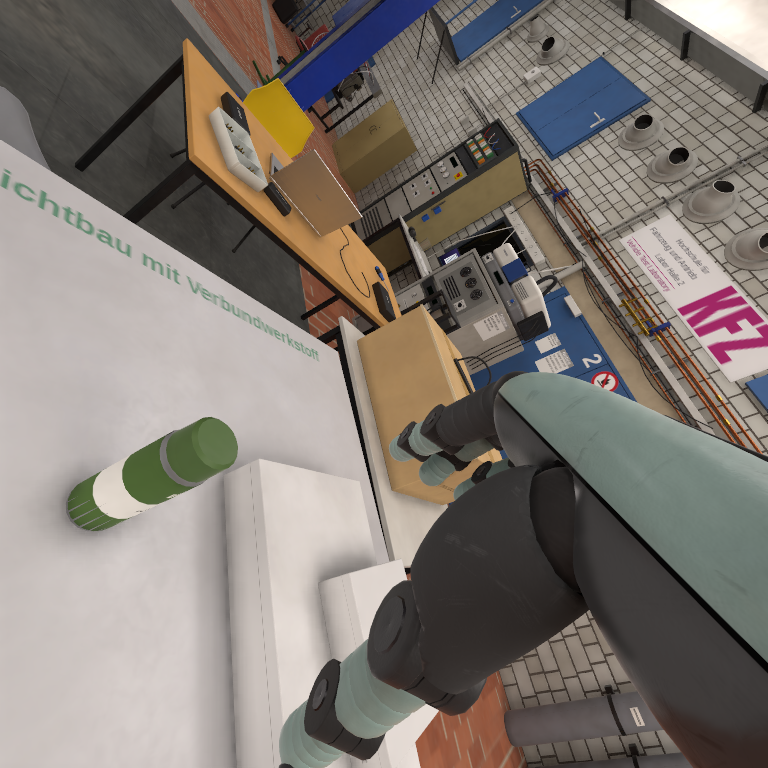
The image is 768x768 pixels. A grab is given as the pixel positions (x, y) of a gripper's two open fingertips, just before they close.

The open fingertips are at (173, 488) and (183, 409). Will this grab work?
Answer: Yes

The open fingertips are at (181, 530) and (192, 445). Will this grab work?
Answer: No

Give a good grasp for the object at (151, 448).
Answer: [[176, 420], [213, 486]]

